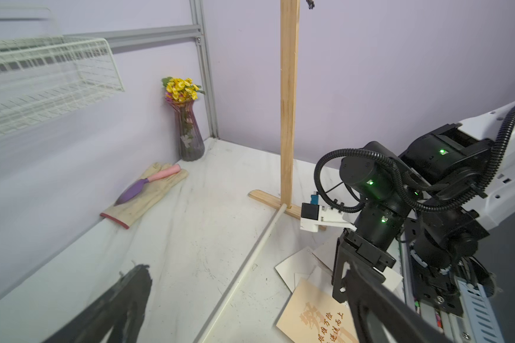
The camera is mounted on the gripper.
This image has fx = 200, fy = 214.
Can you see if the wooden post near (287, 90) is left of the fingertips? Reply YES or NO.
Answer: NO.
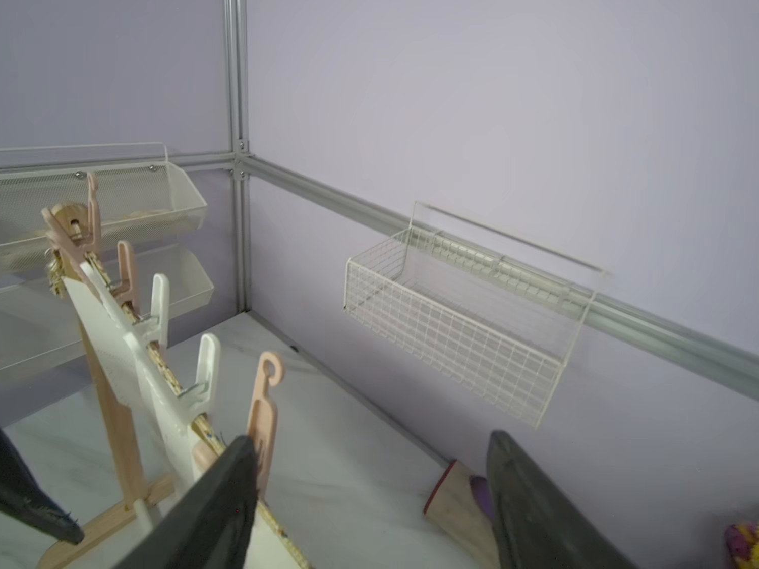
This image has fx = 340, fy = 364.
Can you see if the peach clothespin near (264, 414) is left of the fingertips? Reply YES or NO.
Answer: YES.
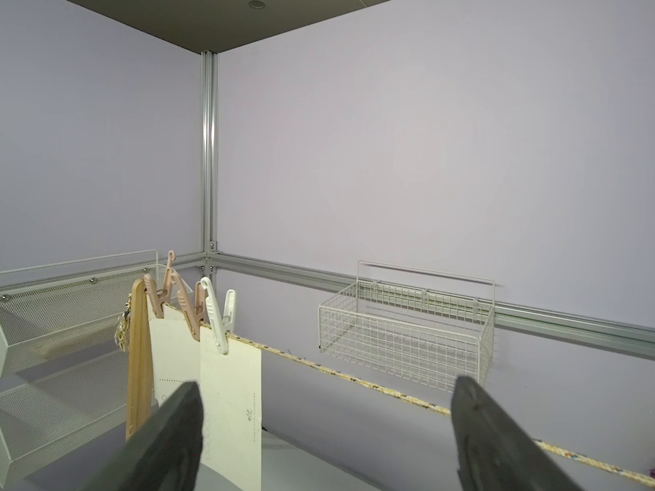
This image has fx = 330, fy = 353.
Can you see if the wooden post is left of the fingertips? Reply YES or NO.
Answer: YES.
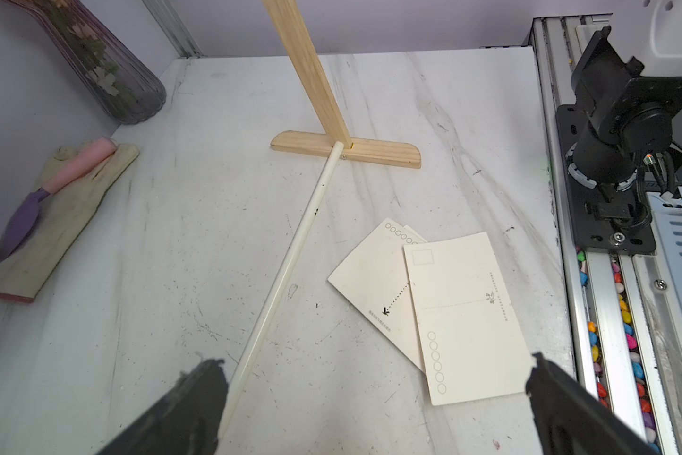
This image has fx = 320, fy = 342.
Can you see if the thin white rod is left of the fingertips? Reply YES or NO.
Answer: YES.
